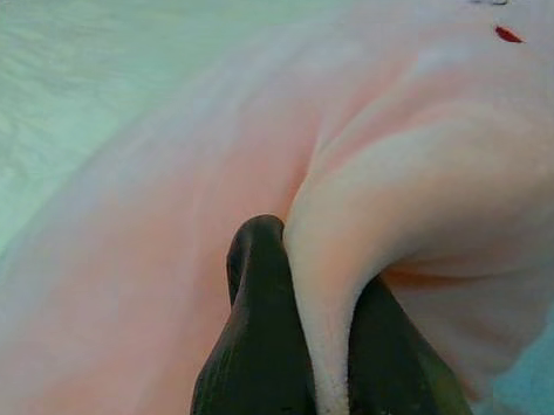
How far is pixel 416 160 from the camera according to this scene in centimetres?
8.7

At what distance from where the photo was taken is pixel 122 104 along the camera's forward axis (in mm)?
523

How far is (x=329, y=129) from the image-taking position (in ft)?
0.349

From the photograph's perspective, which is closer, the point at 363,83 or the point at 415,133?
the point at 415,133

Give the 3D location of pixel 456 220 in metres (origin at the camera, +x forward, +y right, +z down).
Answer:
(0.087, 0.032, 0.002)

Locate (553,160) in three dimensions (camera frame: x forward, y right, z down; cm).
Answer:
(9.9, 5.7, -1.0)

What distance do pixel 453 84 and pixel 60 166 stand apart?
403mm

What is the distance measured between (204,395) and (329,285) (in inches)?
0.88

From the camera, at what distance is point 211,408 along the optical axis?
55 mm

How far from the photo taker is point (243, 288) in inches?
2.75

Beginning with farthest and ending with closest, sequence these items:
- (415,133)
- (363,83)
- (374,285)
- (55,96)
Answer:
1. (55,96)
2. (363,83)
3. (415,133)
4. (374,285)

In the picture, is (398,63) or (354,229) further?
(398,63)

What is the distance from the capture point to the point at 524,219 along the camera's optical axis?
96 mm

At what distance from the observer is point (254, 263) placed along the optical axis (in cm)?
7.4

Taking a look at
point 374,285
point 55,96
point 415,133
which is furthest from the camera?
point 55,96

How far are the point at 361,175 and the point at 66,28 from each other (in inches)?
30.25

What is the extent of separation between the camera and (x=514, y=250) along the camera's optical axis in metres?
0.104

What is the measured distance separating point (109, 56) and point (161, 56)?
0.235 ft

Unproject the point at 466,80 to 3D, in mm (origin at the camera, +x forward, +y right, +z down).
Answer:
(113, 44, -30)

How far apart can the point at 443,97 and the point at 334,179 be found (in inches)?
1.55

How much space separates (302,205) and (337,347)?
28 millimetres

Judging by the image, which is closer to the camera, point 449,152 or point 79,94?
point 449,152

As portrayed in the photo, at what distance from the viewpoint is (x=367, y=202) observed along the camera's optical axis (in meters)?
0.078
